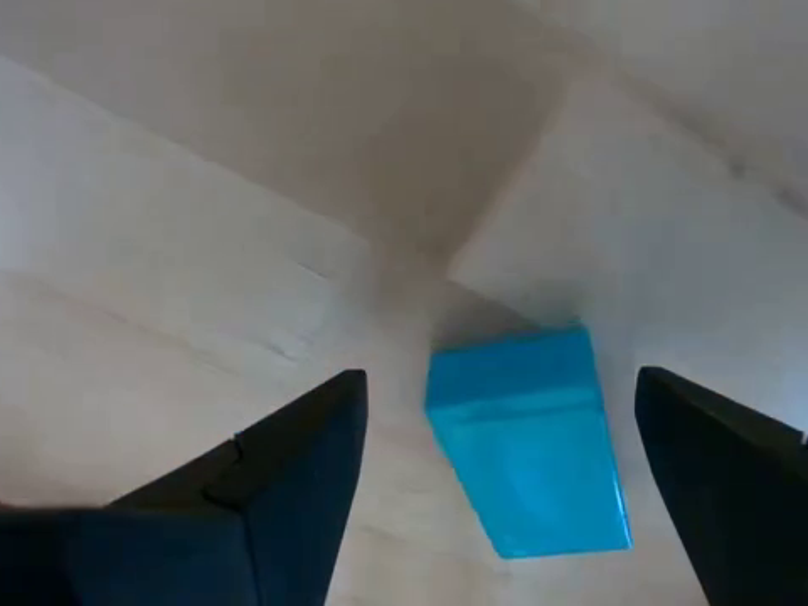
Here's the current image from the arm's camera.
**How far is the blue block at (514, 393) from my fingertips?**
Close to 5 millimeters.

